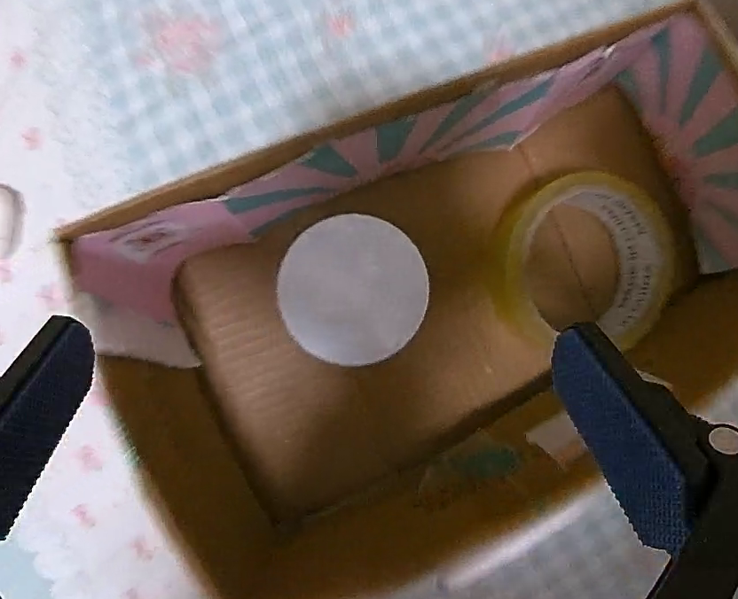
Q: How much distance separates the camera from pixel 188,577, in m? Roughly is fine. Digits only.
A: 0.28
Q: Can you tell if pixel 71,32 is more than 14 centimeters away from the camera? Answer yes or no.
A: Yes.
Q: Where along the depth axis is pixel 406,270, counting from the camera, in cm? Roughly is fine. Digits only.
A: 25
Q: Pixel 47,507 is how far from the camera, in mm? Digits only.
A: 274
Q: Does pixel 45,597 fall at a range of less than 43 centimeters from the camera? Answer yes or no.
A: Yes.
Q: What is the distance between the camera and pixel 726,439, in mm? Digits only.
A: 84
